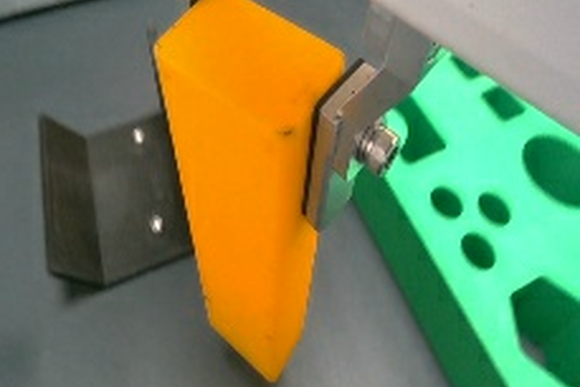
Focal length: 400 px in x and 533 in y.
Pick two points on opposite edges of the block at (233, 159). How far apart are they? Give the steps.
Actual size: about 15.1 cm
Edges: (209, 317), (257, 5)
Size in pixels = sqrt((257 - 209)^2 + (317 - 5)^2) = 316 px
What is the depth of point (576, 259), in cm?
24.7
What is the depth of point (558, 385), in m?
0.212
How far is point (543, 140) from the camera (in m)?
0.298
